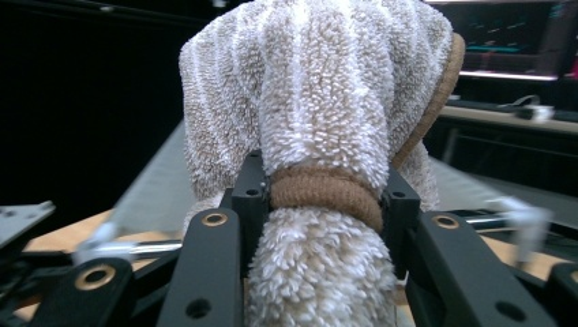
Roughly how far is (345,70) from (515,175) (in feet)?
6.312

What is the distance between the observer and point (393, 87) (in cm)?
9.6

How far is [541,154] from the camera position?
4.938 feet

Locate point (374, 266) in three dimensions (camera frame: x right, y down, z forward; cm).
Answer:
(2.0, 2.4, 6.8)

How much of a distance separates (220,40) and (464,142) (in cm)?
185.5

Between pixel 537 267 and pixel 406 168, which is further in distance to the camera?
pixel 537 267

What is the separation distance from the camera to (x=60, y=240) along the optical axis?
451 mm

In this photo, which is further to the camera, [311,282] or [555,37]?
[555,37]

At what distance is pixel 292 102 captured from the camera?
3.39 inches

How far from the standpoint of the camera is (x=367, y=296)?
2.53 inches

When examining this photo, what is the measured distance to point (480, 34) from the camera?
53.61 inches

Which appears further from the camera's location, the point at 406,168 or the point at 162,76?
the point at 162,76

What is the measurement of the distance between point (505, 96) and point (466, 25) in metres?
0.383

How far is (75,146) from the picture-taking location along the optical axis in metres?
1.008

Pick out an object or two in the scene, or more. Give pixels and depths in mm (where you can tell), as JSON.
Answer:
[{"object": "towel", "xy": [321, 87], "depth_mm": 86}, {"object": "brown band", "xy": [325, 191]}]

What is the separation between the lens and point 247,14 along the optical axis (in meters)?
0.114

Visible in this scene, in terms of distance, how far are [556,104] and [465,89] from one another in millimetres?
367

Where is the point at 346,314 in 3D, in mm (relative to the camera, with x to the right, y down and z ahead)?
(12, 31, 61)
